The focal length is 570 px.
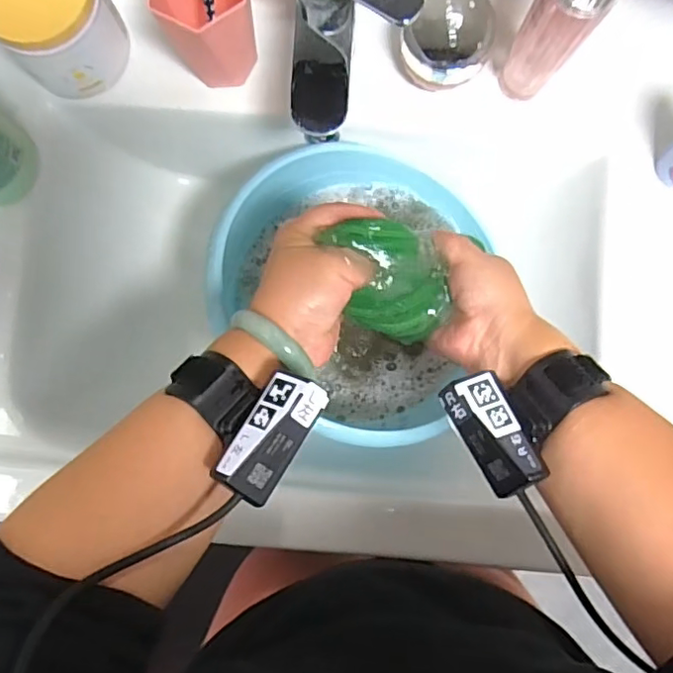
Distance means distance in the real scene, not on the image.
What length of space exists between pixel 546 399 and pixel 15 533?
0.293m

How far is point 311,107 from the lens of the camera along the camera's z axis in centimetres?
39.5

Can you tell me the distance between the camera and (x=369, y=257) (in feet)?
1.217

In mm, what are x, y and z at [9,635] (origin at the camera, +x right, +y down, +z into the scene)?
(-130, 119, 222)

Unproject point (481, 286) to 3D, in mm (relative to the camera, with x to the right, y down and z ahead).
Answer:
(96, -33, 386)

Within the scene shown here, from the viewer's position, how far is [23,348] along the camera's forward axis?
19.39 inches

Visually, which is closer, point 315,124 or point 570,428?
point 570,428

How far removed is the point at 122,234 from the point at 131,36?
17.8cm

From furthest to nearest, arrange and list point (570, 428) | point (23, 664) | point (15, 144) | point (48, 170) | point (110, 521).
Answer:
point (48, 170), point (15, 144), point (570, 428), point (110, 521), point (23, 664)

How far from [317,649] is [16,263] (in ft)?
1.293

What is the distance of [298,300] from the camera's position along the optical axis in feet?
1.160

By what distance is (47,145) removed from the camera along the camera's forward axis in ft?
1.642

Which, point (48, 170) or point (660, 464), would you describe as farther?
point (48, 170)

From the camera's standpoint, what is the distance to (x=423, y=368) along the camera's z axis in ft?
1.776

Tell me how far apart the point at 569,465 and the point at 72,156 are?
482 millimetres

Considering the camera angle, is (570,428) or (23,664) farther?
(570,428)

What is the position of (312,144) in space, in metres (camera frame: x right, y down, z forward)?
(-0.022, -0.173, 0.519)

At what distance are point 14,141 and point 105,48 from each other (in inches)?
4.24

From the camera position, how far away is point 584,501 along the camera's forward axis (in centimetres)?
31.0

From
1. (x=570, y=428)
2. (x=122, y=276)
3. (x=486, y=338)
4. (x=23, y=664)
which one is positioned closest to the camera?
(x=23, y=664)

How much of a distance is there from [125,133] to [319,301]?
328 mm

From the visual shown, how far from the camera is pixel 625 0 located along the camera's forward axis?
18.67 inches

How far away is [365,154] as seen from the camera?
53.3 centimetres
